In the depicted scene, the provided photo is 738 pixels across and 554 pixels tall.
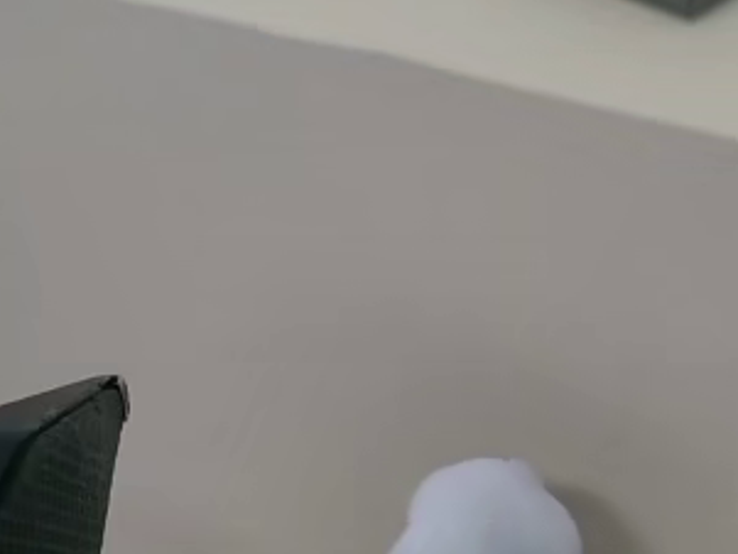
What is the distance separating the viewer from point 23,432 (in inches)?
3.04

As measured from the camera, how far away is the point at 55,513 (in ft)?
0.262

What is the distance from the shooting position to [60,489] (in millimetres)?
82

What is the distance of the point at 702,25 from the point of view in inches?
20.92
